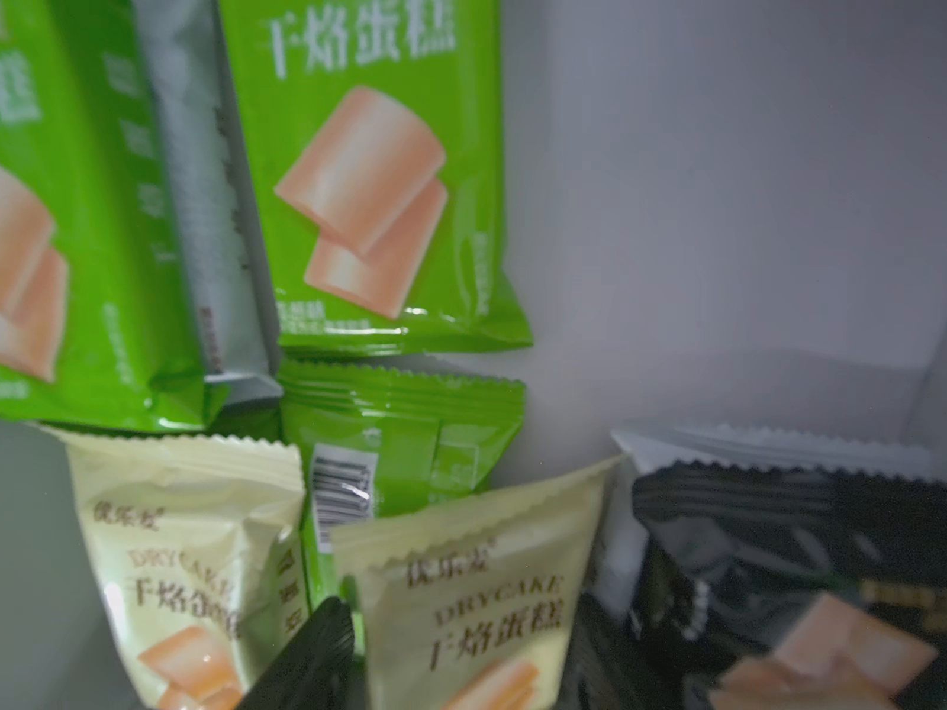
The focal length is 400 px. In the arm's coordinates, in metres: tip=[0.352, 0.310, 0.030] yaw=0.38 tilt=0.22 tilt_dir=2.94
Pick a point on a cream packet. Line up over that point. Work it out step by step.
Cream packet: at (470, 602)
Where the gripper would land: (463, 596)
Offset right in the image ~ 0.005 m
Offset up in the image ~ 0.017 m
Image right, in the arm's axes = (cos(yaw), sin(yaw)) = (cos(0.38), sin(0.38)) = (0.929, 0.371)
Image up, in the arm's axes = (-sin(yaw), cos(yaw)) = (-0.371, 0.929)
Move = offset right * image right + offset up * image up = 0.005 * (0.929, 0.371) + 0.017 * (-0.371, 0.929) = (-0.002, 0.018) m
Goal = tip + move = (0.352, 0.310) + (-0.002, 0.018) = (0.350, 0.328) m
Distance to move = sqrt((-0.002)**2 + 0.018**2) = 0.018 m
Lined up already (within 0.02 m)? 0.018 < 0.02, so yes
